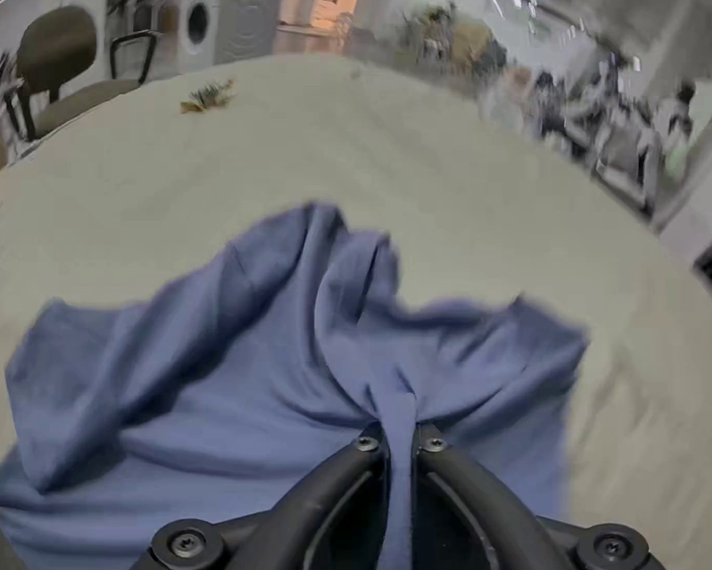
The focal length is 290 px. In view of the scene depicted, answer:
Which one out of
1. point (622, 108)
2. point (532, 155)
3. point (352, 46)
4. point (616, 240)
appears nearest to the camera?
point (616, 240)

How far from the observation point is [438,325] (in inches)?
6.03

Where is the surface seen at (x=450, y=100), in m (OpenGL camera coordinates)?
(0.235, 0.501, -0.669)

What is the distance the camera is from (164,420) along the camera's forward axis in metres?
0.118

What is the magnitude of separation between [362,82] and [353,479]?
72.9cm

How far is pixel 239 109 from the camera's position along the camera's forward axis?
373 millimetres

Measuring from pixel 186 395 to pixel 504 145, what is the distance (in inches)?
26.54

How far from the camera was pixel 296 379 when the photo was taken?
0.130m

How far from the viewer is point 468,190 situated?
13.61 inches

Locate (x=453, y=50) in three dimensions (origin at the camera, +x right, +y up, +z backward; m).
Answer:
(1.756, 4.836, -4.557)

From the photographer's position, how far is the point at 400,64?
148.19 inches

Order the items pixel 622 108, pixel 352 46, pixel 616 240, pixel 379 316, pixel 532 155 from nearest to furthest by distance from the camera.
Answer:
pixel 379 316, pixel 616 240, pixel 532 155, pixel 622 108, pixel 352 46

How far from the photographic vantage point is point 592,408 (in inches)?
7.28

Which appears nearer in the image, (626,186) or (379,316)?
(379,316)

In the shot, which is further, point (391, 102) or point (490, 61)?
point (490, 61)

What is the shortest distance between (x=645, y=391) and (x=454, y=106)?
73.0cm

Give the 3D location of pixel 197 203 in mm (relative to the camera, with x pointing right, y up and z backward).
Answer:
(-143, 72, -236)

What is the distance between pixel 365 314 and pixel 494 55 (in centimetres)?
680.3

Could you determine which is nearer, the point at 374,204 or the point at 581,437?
the point at 581,437

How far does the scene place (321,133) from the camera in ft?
1.175

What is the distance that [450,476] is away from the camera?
0.066 meters

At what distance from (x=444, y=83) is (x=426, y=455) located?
15.568 feet

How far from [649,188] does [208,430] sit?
3333 millimetres
